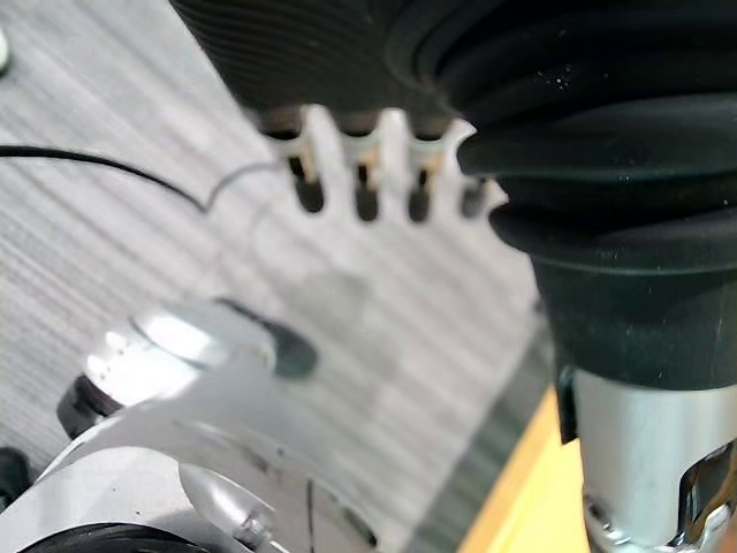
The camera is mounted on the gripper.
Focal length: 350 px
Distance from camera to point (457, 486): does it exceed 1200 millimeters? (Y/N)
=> N
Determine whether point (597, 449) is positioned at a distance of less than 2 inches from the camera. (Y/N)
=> N
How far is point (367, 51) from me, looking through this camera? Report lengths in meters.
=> 0.078 meters
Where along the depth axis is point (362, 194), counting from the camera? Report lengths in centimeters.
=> 19.9 centimeters
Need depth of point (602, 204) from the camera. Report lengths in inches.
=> 2.4 inches
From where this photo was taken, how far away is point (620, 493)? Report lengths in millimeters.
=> 88 millimeters
